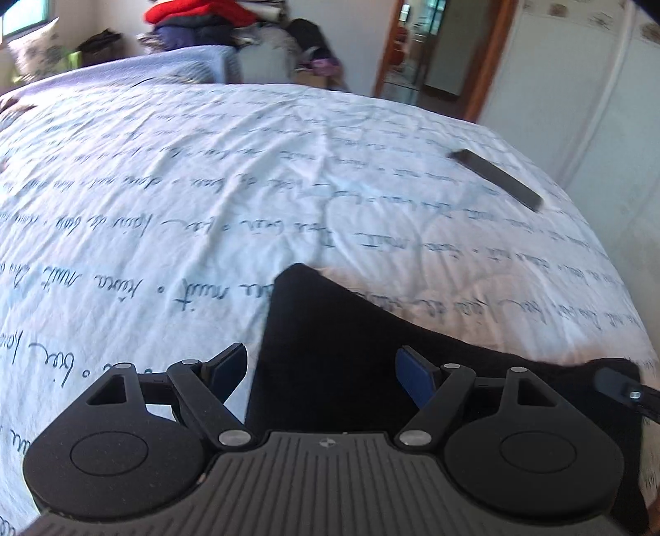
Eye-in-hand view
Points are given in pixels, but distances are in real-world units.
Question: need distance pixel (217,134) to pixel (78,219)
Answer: approx. 8.2 in

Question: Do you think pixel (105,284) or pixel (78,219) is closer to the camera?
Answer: pixel (105,284)

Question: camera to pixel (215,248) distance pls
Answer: approx. 8.7 in

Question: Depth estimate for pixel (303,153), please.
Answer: approx. 13.3 in

